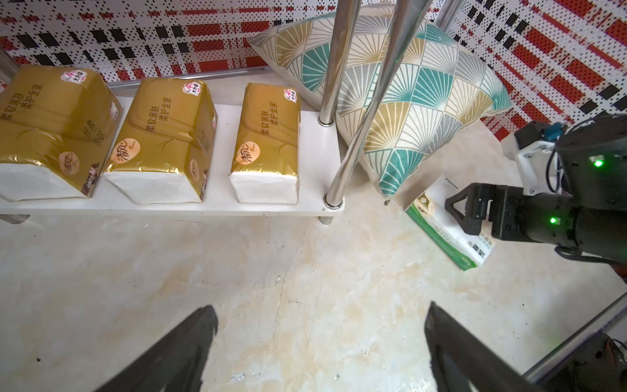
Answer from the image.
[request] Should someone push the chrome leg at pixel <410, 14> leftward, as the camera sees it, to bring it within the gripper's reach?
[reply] yes
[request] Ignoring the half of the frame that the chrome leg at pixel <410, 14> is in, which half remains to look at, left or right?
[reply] left
